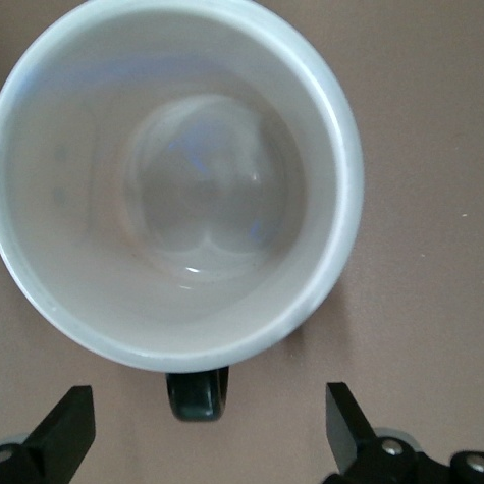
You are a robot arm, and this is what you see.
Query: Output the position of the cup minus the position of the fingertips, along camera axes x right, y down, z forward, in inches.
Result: (-0.7, -3.7, 0.7)
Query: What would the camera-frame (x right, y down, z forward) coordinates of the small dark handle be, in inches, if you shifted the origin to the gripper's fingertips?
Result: (-0.1, -0.5, -1.6)
